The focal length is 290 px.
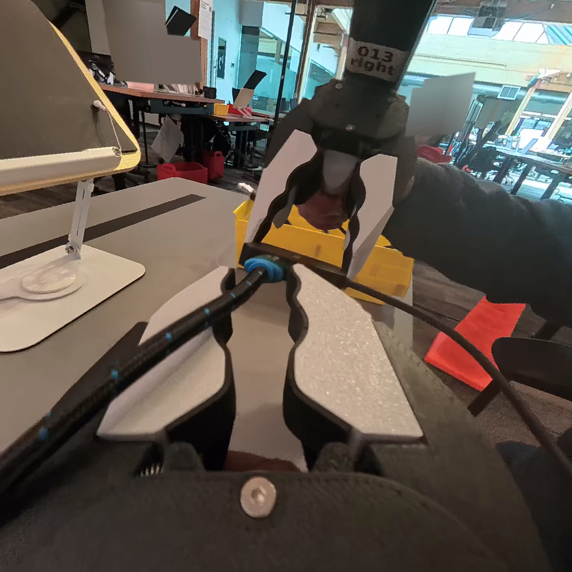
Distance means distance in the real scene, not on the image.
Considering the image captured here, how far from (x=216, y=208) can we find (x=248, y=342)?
50.4cm

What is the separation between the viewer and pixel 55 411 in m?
0.061

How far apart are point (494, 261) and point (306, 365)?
0.342 meters

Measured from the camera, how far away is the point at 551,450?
23.5cm

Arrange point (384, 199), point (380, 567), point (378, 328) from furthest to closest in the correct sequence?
1. point (384, 199)
2. point (378, 328)
3. point (380, 567)

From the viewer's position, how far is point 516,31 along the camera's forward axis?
208.45 inches

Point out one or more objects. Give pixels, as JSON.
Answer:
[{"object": "braided cable", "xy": [175, 333]}]

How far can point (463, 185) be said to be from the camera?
1.055ft

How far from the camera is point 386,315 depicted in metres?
0.491

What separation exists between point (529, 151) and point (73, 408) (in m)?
6.609

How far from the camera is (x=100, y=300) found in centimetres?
38.0

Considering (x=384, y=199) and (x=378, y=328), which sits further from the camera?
(x=384, y=199)

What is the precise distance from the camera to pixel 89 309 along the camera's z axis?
1.192 ft

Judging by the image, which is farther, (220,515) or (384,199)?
(384,199)

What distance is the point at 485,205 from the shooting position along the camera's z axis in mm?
323

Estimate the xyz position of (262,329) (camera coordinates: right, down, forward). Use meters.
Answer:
(-0.035, 0.061, 0.400)

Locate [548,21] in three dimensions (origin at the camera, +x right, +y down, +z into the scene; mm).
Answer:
(3958, -4033, 5016)

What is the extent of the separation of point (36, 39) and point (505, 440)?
1.689 m
